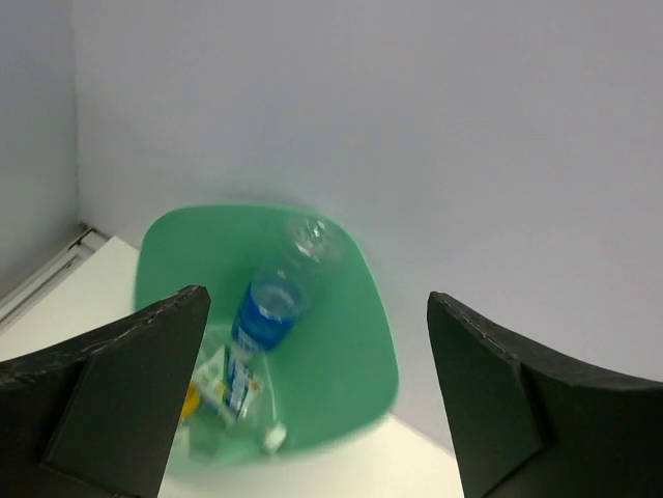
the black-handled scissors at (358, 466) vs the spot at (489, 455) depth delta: not visible
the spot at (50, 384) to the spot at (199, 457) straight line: 453 mm
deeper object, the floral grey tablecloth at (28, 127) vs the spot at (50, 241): floral grey tablecloth not found
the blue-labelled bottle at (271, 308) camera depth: 472 mm
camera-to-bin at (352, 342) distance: 410 mm
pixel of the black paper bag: black paper bag not visible
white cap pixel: (272, 438)
